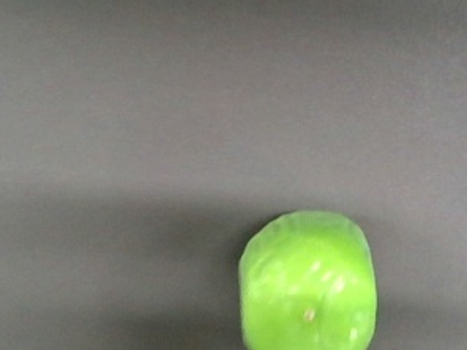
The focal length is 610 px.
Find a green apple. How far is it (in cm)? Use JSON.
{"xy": [306, 276], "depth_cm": 25.9}
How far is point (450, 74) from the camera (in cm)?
31.3
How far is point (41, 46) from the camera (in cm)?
32.0
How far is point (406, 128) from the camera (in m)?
0.32
